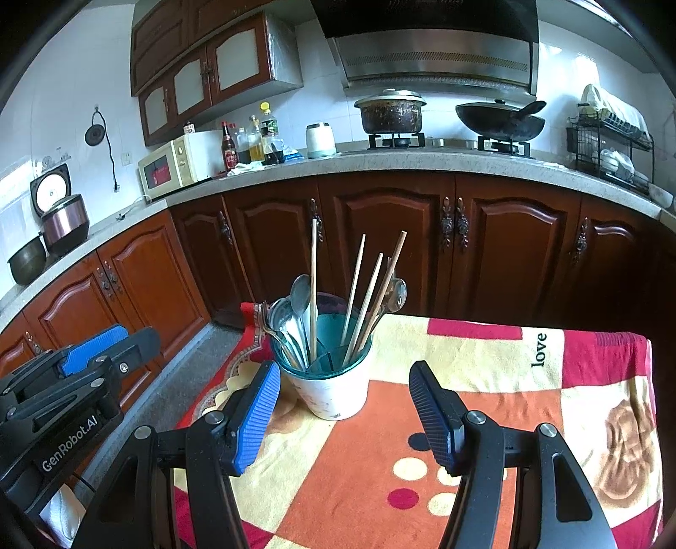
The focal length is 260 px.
Question: Need to know the nearer one: the surface at 248,376 or the surface at 220,350.
Answer: the surface at 248,376

Question: How far away does the surface at 462,395 sit from the point where this was shot (inches)? A rough figure will do.
Answer: roughly 13in

Question: how far between the red-orange patchwork cloth seen at 528,380 and the surface at 230,143
Give it in inches. A rough figure will do.
Answer: roughly 55in

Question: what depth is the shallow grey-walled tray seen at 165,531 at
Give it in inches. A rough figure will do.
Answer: I can't spot any shallow grey-walled tray.

